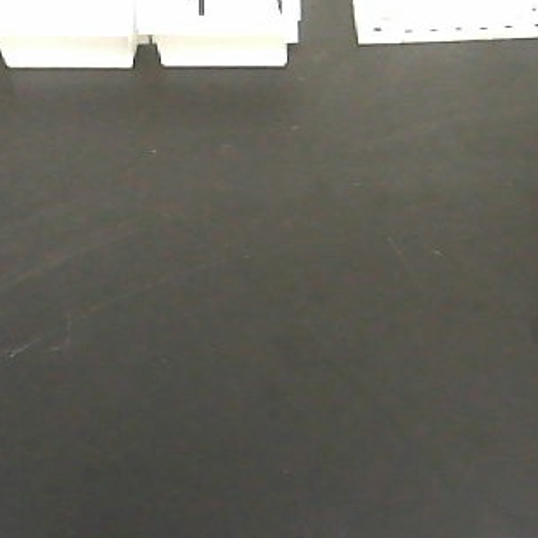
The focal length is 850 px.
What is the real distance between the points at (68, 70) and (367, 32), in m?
0.320
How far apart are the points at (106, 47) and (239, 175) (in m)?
0.219
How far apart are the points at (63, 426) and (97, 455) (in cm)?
3.9
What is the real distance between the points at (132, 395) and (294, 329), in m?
0.133
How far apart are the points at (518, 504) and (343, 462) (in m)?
0.122
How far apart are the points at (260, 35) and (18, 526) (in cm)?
52.7
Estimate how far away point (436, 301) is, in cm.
68.7
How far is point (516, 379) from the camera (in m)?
0.631
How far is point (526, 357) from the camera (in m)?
0.646
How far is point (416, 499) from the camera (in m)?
0.573
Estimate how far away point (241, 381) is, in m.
0.636
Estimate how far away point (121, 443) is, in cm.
59.7
